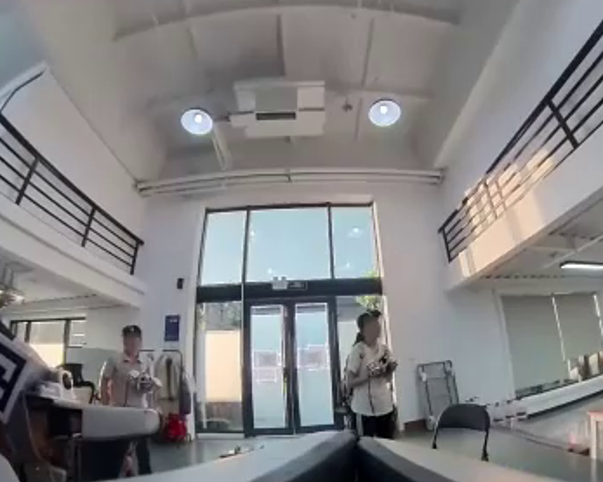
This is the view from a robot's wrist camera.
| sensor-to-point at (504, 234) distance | 2.6 metres |
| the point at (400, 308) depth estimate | 4.1 metres |
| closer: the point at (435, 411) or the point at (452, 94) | the point at (435, 411) |
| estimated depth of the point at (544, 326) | 3.6 metres |
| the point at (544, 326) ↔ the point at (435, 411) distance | 3.1 metres |
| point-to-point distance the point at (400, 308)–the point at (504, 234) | 2.1 metres |
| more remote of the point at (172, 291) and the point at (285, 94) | the point at (172, 291) |
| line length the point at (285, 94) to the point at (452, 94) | 2.6 metres |
